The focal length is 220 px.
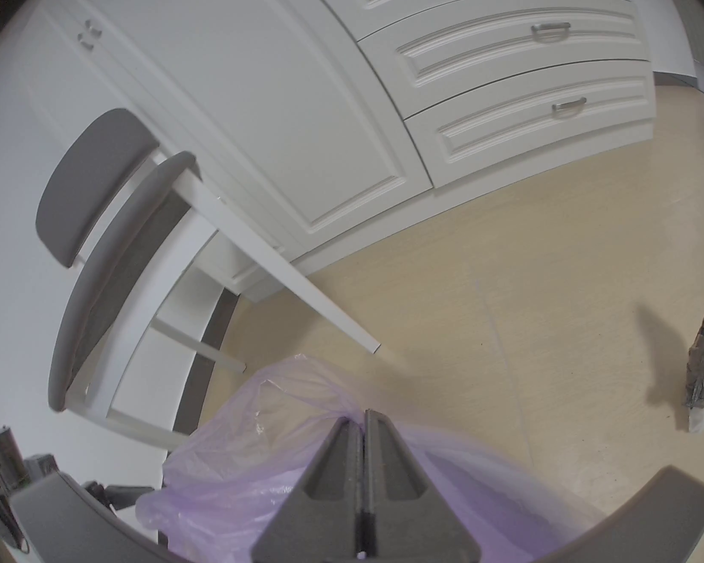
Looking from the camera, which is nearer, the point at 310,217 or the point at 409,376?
the point at 409,376

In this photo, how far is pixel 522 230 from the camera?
0.387m

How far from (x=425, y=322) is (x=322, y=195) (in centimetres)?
38.9

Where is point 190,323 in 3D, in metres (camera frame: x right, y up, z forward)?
(-0.692, -0.167, 0.808)

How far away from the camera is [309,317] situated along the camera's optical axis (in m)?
0.623

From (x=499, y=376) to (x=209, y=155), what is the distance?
742 millimetres

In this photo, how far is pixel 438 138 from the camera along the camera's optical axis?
0.417m

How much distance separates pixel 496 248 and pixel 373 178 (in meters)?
0.318

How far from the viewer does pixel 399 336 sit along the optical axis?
415 millimetres

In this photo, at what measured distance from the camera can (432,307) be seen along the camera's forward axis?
41.3 centimetres

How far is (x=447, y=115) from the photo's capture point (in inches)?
14.86

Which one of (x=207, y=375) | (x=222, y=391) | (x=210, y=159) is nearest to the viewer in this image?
(x=210, y=159)

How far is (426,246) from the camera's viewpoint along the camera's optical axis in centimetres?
52.5

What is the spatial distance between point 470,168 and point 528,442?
0.547 metres

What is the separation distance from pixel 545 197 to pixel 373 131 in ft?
1.375

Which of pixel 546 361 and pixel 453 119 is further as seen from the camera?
pixel 453 119

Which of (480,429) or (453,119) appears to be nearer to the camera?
(480,429)

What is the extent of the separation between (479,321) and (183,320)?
1.034m

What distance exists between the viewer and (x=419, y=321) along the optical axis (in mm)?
412

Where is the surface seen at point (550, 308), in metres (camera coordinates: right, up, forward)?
(0.318, -0.037, 0.275)

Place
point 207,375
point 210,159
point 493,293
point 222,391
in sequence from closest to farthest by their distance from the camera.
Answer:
point 493,293, point 210,159, point 222,391, point 207,375

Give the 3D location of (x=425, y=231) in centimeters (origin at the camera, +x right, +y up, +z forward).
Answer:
(19.2, 13.4, 56.1)

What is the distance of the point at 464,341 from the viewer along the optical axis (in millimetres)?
336
